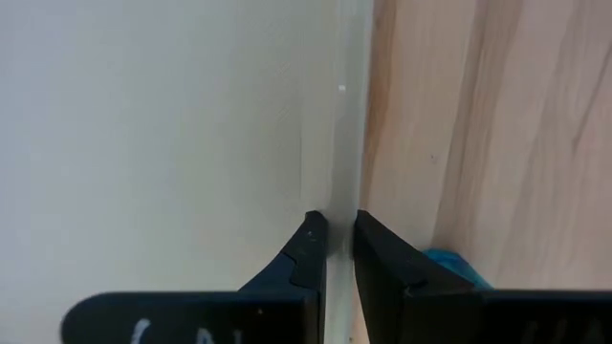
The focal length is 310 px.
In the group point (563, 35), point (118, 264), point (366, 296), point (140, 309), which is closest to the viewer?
point (140, 309)

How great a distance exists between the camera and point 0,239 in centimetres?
17.4

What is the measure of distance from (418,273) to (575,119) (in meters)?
0.166

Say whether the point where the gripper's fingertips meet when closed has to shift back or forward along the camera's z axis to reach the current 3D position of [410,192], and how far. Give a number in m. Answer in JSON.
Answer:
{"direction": "forward", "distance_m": 0.061}

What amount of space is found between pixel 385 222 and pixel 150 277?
0.465 feet

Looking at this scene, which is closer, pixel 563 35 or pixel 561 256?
pixel 563 35

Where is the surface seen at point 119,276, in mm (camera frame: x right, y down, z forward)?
(-112, 60, 182)

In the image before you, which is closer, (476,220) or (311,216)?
(311,216)

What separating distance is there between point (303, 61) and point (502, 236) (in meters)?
0.152

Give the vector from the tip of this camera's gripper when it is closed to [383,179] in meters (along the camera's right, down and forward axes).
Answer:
(0.031, -0.017, 0.059)

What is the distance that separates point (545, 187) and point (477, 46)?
0.091 meters

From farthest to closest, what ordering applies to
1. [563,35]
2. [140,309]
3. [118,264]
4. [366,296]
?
[118,264] → [563,35] → [366,296] → [140,309]

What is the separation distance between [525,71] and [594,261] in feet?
0.421

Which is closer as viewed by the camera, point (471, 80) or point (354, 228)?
point (354, 228)

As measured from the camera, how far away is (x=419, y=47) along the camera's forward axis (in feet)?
0.492

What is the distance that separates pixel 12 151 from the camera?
0.160 metres

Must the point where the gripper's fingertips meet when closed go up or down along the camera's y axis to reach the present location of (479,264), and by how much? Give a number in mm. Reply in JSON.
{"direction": "down", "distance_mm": 35}

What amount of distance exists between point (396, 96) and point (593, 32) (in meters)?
0.102

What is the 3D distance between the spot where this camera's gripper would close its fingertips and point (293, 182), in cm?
6.2

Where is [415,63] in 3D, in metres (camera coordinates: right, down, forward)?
(0.053, -0.055, 0.152)

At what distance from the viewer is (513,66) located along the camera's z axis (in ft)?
0.514

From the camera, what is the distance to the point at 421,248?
7.15 inches

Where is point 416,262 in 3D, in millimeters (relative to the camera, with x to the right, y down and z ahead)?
(24, 20, 69)

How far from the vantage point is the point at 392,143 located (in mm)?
164

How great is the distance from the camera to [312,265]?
67mm

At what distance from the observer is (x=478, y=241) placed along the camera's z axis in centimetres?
18.3

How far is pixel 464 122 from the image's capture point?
16.2 centimetres
